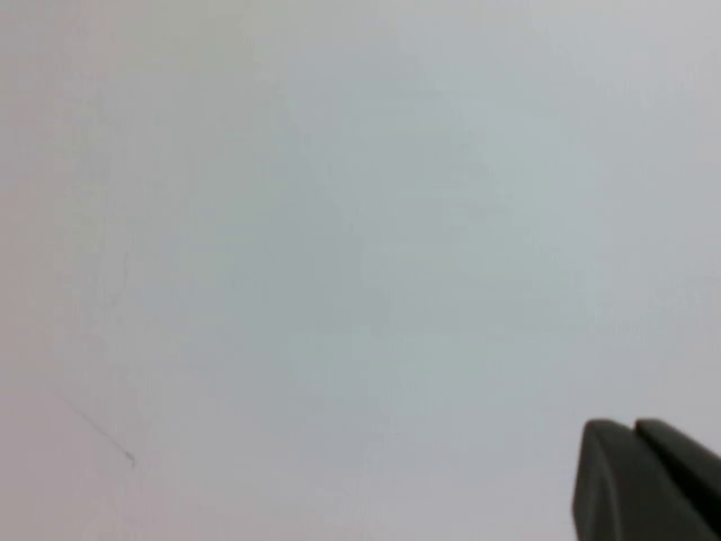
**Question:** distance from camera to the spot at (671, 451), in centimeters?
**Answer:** Depth: 9.8 centimeters.

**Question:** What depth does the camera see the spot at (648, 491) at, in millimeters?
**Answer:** Depth: 86 millimeters.

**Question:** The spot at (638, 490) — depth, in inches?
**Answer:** 3.4 inches or so.

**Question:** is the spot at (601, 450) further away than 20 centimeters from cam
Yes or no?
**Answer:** no

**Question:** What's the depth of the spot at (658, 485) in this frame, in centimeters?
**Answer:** That's 8.7 centimeters.

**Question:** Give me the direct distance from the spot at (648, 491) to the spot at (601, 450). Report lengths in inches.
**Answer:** About 0.7 inches.

